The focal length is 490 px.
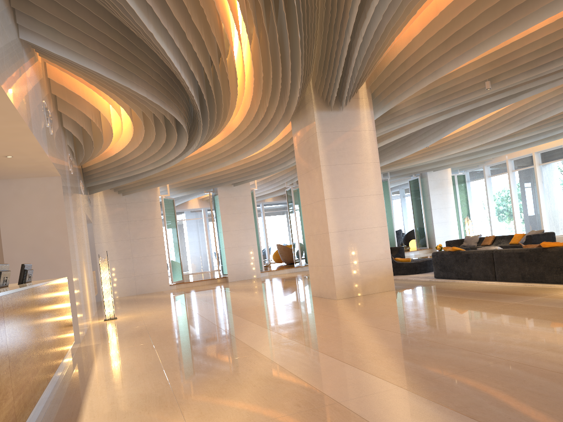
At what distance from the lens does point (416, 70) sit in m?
8.10

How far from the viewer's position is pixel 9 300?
10.6 ft

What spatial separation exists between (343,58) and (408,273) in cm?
671

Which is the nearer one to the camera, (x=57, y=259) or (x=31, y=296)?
(x=31, y=296)

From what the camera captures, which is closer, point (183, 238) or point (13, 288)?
point (13, 288)

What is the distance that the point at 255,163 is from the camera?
50.9 ft

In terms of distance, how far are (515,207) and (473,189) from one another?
272 cm

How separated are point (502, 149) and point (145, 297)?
13.2 metres

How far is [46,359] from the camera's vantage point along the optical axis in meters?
4.31

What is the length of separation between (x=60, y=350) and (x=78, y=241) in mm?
4687

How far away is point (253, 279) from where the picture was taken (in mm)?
17577

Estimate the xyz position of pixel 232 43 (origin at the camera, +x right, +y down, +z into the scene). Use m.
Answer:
(-0.72, -2.46, 7.39)

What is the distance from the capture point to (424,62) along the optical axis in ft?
25.8

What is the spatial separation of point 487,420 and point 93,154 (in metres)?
11.6

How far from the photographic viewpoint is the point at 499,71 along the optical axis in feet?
28.4

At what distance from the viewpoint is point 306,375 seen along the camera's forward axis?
13.4 ft

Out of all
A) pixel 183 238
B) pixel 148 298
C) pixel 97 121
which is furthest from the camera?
pixel 183 238

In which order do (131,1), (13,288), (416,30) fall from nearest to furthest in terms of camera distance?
(13,288), (131,1), (416,30)

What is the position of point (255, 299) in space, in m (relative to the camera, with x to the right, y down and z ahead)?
(-0.58, 1.97, 10.85)

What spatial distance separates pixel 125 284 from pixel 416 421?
1572 cm

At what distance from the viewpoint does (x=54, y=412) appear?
3.95m

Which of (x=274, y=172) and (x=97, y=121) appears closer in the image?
(x=97, y=121)

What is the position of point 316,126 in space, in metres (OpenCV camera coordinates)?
(0.65, -1.57, 9.16)
